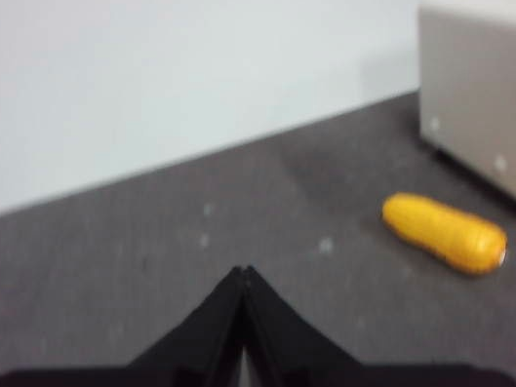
Prompt: Tell me the sideways offset of the yellow corn cob at column 470, row 242 relative to the end effector. Measure in inches. A rough figure will do. Spell it out.
Response: Eight inches right.

Prompt: How far ahead along the tool axis is the yellow corn cob at column 470, row 242 from the TCP (inches)? A rough figure will do. Spell it out.
Response: Ten inches.

